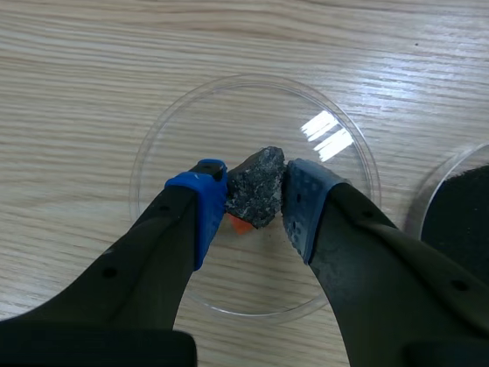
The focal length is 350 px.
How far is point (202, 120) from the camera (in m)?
0.14
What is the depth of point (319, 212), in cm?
11.5
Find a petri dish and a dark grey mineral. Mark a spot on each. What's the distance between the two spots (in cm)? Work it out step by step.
Petri dish: at (253, 278), depth ≈ 13.6 cm
Dark grey mineral: at (254, 181), depth ≈ 13.8 cm
Difference in the image plane ≈ 3.9 cm
Depth difference = 13.8 - 13.6 = 0.2 cm
Total distance = √(difference in the image plane² + depth difference²) = √(3.9² + 0.2²) = 3.9 cm
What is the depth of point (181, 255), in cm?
10.5
